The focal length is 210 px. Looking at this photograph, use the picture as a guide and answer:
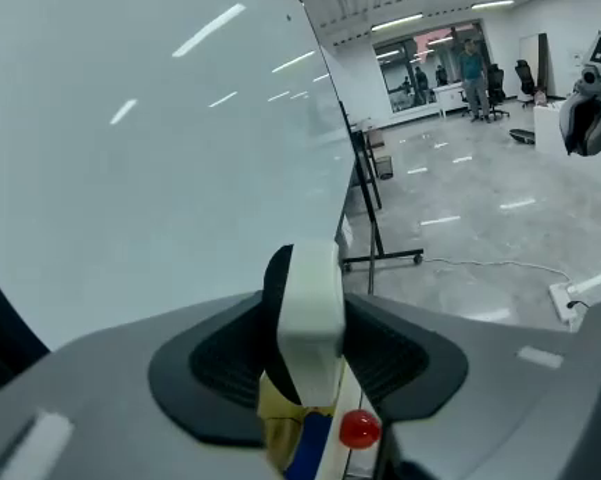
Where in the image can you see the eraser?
(308, 305)

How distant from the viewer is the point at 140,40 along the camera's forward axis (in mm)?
105

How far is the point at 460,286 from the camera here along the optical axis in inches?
43.28

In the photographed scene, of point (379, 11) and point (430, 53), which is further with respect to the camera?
point (430, 53)

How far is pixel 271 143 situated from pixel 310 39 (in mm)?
762

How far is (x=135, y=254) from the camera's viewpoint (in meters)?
0.128

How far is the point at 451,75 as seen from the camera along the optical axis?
10.873 feet

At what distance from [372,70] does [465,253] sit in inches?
192.45

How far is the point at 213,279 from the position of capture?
0.189 meters

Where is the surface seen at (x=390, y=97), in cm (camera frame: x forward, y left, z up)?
(411.0, -226.6, 341.5)

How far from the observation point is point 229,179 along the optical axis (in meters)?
0.216

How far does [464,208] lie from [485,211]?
184 mm

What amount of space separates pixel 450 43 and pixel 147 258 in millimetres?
6337

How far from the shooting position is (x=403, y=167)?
273.1cm

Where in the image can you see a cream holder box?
(333, 466)

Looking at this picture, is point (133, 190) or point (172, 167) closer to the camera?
point (133, 190)

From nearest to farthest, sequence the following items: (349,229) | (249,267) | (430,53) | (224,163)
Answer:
1. (224,163)
2. (249,267)
3. (349,229)
4. (430,53)

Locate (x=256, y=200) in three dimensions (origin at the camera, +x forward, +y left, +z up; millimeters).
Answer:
(257, 56, 49)

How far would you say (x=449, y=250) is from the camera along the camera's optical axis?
1335 millimetres
